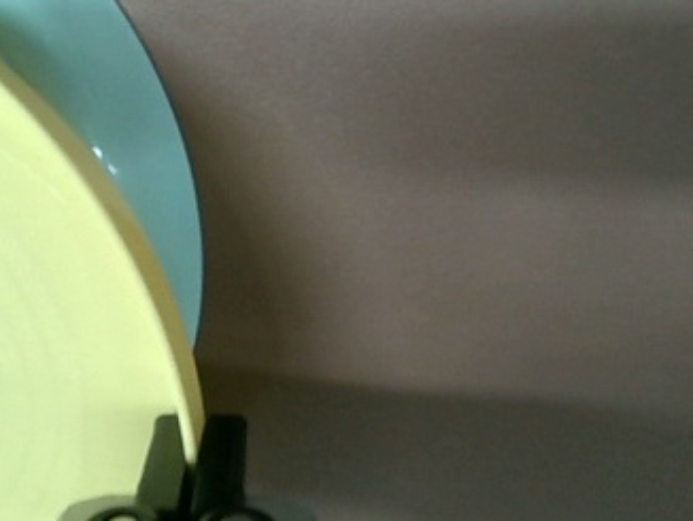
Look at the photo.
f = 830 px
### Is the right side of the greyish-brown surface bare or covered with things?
Bare

### I'm wondering how far the point at (234, 258) is from the point at (13, 20). Report lengths in centimeters.
approximately 6.6 centimeters

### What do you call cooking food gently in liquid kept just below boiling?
Simmering

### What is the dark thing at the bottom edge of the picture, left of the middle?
It is the pair of dark fingers of a gripper.

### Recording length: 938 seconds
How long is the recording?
938 seconds

### How far back from the lens is the point at (32, 20)? Report lengths in centimeters.
approximately 15.5 centimeters

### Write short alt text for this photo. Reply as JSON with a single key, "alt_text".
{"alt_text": "A gripper at the rim of a pale yellow round dish, with a blue one behind it, against a plain greyish-brown surface."}

### So how far away from us is the point at (58, 28) in this picture? Report lengths in centimeters.
approximately 15.6 centimeters

